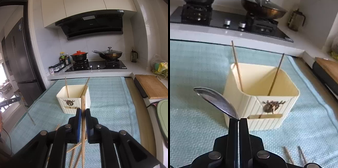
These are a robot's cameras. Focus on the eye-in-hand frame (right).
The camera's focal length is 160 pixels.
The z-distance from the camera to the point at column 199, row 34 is 686 millimetres.
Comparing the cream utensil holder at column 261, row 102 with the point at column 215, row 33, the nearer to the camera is the cream utensil holder at column 261, row 102.
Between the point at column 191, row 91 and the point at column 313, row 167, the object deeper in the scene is the point at column 191, row 91.
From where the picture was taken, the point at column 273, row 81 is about 460 millimetres away.
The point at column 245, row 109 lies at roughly 344 millimetres from the camera.
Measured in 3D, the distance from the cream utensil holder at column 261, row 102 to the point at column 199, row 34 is 511 millimetres.
